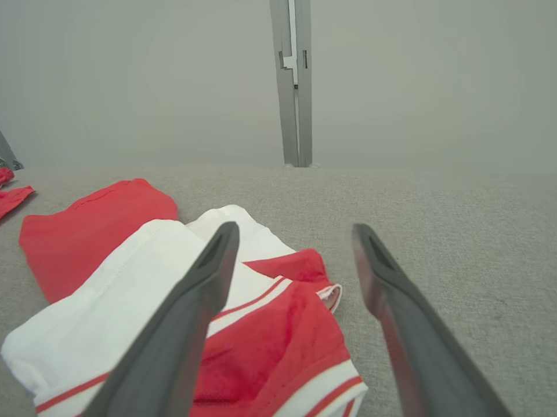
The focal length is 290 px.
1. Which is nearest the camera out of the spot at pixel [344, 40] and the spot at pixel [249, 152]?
the spot at pixel [344, 40]
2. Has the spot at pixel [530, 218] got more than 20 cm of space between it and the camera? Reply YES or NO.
YES
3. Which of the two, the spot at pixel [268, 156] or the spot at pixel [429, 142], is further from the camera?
the spot at pixel [268, 156]
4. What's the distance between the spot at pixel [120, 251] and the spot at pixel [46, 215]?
22.5 cm
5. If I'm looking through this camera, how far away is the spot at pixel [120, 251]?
21.3 cm
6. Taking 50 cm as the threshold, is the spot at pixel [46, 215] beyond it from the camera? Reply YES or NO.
NO
